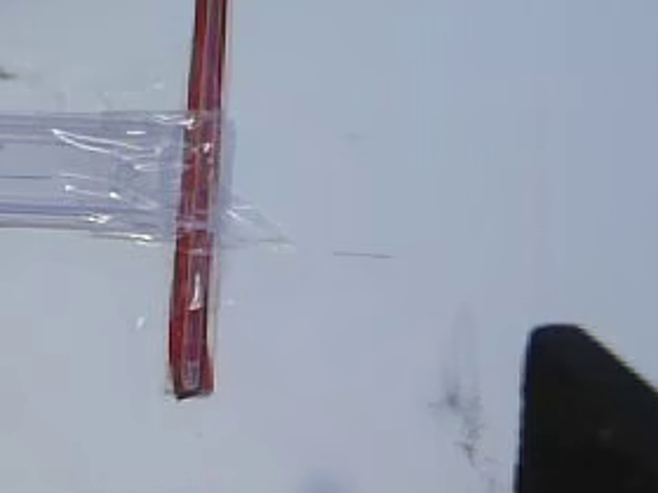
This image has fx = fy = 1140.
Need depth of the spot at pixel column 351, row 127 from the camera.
About 0.345 m.

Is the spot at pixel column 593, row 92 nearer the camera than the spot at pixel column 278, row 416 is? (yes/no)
No.

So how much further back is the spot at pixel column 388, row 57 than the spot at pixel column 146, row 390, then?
About 0.059 m.

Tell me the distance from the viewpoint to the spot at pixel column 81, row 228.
About 0.320 m.

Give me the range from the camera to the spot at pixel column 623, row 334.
About 0.321 m.

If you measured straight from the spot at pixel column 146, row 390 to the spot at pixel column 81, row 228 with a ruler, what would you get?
About 0.051 m.

